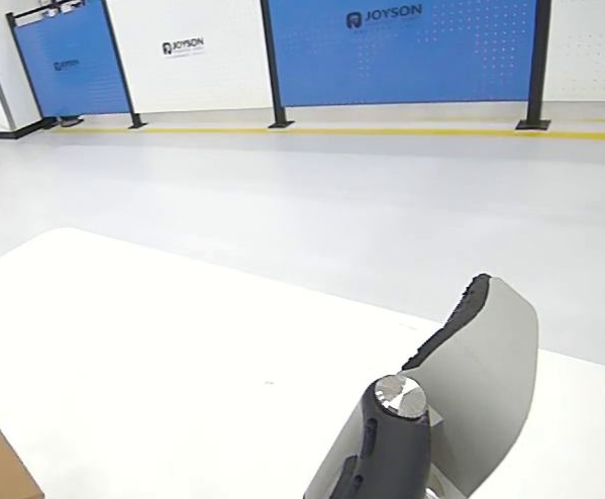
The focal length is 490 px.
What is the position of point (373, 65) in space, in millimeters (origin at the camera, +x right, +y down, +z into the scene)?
(362, -1006, 2900)

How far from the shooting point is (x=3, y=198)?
9.420 feet

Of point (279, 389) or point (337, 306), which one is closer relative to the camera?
point (279, 389)

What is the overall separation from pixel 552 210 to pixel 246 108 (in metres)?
2.08

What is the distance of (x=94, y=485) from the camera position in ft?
1.20

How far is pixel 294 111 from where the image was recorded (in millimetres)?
3360

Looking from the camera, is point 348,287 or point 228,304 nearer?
point 228,304

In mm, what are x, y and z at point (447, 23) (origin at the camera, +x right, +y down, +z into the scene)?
(696, -1108, 2664)

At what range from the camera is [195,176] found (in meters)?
2.73

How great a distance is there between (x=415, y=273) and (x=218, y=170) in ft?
4.69

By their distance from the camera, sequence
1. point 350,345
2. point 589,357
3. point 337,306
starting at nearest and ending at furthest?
point 350,345
point 337,306
point 589,357

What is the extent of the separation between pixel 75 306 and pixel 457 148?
7.570 ft

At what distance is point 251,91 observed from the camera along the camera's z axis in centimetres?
330.7

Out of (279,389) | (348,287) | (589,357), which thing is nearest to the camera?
(279,389)

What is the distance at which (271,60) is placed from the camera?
3.13m

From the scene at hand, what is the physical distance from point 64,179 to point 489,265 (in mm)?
2596

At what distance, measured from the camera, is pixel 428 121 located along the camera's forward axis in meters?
2.98

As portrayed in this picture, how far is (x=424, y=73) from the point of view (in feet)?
9.26

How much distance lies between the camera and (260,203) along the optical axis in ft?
7.62

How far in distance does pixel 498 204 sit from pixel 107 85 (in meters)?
3.08

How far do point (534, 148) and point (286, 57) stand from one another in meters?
1.47

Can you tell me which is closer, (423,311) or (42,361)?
(42,361)

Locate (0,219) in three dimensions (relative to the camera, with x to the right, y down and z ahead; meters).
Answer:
(-1.806, -0.161, 2.570)
